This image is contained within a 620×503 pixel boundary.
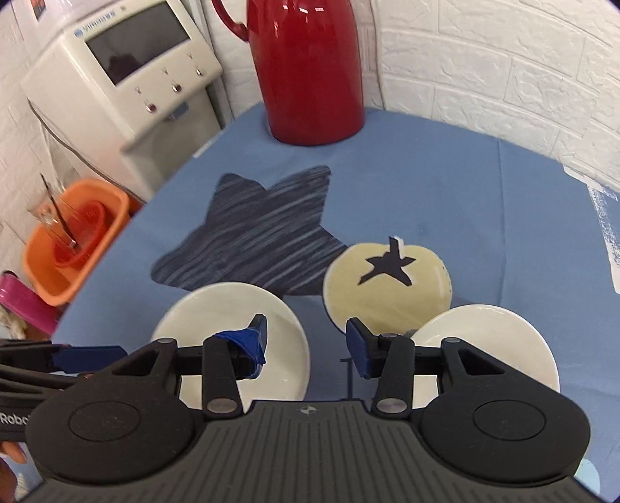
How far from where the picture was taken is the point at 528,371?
0.14 m

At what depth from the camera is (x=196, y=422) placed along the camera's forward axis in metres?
0.05

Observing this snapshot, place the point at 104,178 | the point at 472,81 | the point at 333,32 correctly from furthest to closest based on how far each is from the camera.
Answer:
1. the point at 104,178
2. the point at 472,81
3. the point at 333,32

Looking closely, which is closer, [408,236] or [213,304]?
[213,304]

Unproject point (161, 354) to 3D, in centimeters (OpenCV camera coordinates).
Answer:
(-4.6, 3.2, 7.8)

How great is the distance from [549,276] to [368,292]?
7.32 inches

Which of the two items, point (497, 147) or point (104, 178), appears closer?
point (497, 147)

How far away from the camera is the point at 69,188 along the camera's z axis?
53.9 centimetres

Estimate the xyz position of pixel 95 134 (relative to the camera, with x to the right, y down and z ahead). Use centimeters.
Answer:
(-36.0, -19.7, 35.7)

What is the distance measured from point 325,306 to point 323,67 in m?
0.26

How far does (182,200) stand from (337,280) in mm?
222

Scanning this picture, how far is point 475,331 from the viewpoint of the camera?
15.7 cm

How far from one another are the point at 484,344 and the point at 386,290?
93 millimetres

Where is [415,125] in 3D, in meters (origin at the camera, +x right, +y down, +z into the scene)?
(0.151, -0.178, 0.363)

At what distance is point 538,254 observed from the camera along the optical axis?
0.732ft

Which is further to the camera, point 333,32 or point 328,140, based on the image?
point 328,140

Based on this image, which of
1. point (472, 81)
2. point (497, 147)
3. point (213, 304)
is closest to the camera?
point (213, 304)

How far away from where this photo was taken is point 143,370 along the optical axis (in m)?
0.07

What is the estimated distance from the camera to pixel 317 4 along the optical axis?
229mm

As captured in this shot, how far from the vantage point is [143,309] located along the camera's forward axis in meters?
0.25

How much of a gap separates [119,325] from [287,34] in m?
0.36

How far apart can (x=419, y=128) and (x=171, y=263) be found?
35.9cm

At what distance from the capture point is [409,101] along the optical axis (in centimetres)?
37.1
